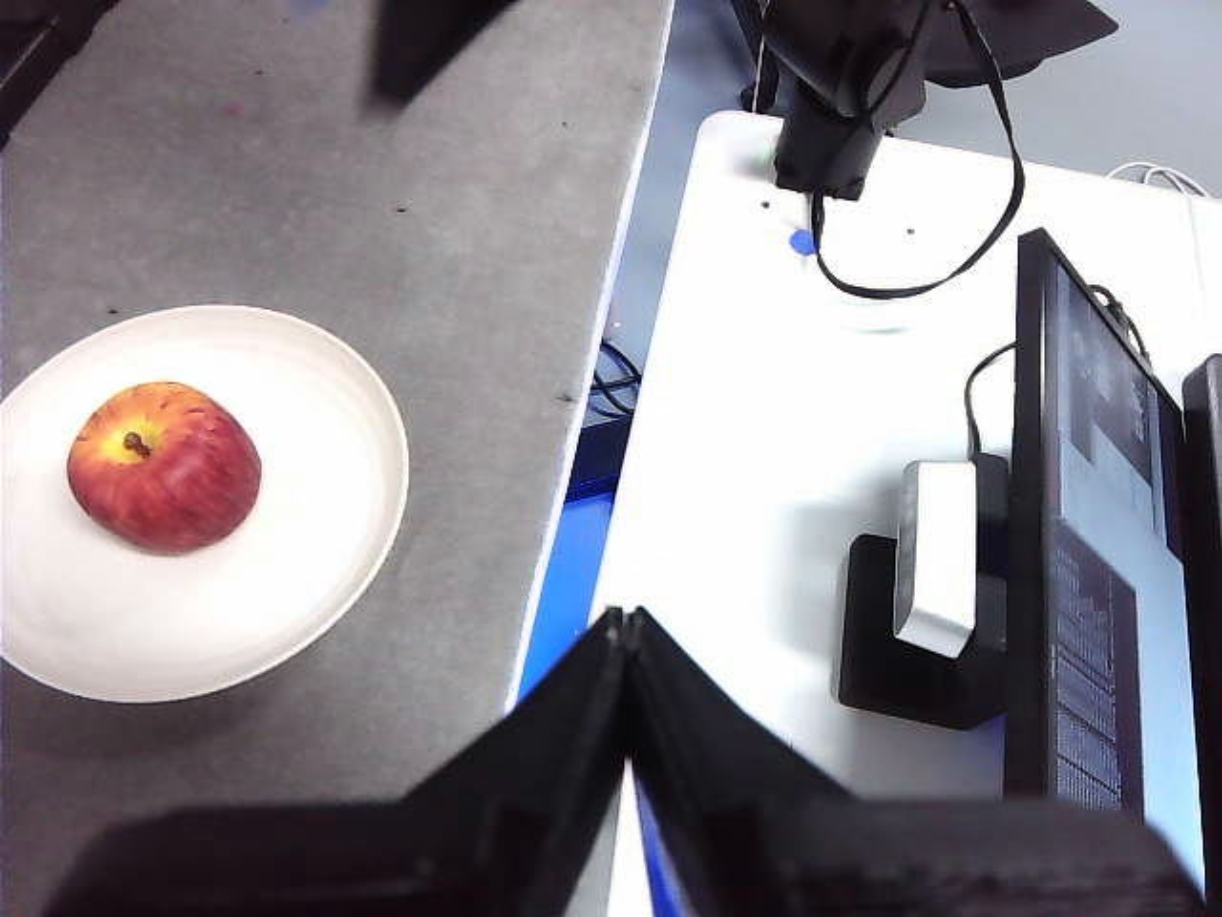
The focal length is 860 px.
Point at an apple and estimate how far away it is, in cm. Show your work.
Position in the image: (163, 467)
Opposite edges: (101, 406), (228, 533)
Apparent span = sqrt((228 - 101)^2 + (533 - 406)^2) = 180 px
Physical span: about 7.9 cm
Distance from the camera = focal length * physical span / apparent span = 860 * 7.9 / 180 = 37.7 cm
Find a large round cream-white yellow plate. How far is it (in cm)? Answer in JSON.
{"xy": [107, 619], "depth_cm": 39.3}
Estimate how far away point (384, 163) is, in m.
0.534
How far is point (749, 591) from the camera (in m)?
0.440
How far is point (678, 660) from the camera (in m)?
0.109
